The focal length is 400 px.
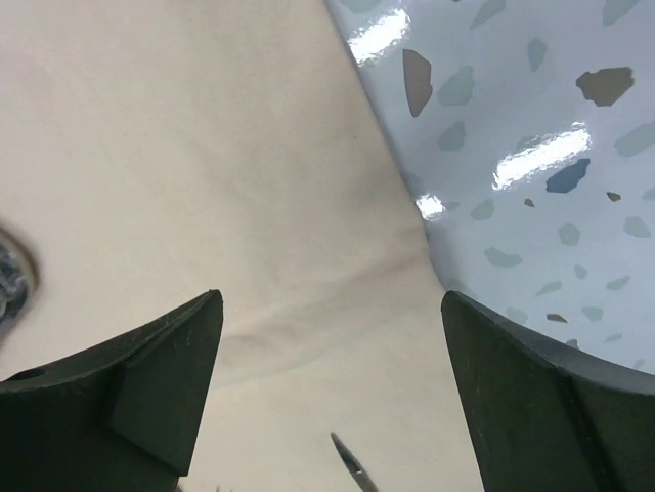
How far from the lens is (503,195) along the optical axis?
187 mm

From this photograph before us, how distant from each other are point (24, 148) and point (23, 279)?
9.9 cm

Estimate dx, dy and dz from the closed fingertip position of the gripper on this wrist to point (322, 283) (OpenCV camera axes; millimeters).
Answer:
(-6, 0, 80)

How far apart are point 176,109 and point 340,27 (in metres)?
0.090

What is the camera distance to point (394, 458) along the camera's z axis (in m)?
0.287

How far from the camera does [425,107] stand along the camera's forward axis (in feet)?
0.578

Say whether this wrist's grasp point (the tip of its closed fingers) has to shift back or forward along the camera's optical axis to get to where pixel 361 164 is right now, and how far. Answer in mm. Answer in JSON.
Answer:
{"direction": "forward", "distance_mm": 44}

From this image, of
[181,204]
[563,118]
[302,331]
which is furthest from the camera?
[302,331]

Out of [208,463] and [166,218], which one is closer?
[166,218]

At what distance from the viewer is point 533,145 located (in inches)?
6.85

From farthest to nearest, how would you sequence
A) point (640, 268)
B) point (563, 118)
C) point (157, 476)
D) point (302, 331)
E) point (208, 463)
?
point (208, 463), point (302, 331), point (640, 268), point (563, 118), point (157, 476)

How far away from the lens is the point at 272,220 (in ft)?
0.713

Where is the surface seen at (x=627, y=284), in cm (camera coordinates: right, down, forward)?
(14.2, 1.6, 19.4)

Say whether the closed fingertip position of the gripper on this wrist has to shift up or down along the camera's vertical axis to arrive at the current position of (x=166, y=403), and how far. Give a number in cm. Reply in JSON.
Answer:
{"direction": "down", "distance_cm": 2.0}

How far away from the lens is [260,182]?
0.208 metres

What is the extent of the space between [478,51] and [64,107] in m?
0.209

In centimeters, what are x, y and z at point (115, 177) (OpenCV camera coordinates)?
(-12.5, -4.2, 22.6)

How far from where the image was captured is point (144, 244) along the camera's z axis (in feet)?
0.798

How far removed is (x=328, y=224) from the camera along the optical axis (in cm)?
21.2

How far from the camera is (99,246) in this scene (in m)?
0.252

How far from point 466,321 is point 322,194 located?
0.350 feet

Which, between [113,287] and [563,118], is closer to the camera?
[563,118]

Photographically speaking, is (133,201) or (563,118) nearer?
(563,118)

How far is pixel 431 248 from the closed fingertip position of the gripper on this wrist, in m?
0.079

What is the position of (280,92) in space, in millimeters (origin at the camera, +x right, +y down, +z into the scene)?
(-25, -74, 186)

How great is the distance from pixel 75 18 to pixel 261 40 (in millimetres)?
94

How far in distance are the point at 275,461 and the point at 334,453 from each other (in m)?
0.053
